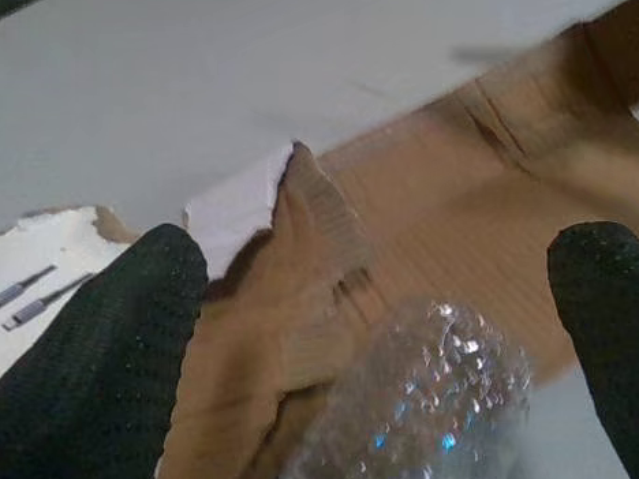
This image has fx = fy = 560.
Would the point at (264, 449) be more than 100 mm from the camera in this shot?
Yep.

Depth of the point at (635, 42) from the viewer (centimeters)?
I'd say 23.4 cm.

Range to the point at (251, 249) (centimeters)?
22.4 cm or so.

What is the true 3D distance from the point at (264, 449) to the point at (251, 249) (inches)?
~3.1 in

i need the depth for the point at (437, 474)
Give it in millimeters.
I'd say 137 mm.

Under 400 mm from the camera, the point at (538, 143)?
Yep.

